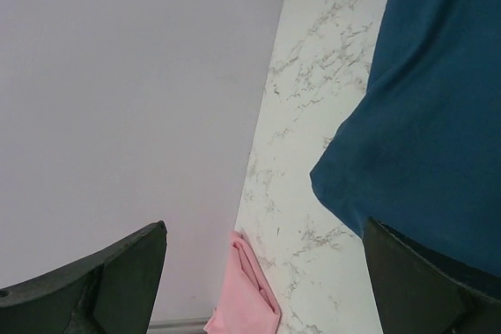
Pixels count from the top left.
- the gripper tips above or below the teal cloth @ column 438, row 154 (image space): below
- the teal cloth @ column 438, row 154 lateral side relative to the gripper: right
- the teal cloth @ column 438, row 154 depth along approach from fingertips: 4.9 cm
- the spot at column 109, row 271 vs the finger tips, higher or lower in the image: lower
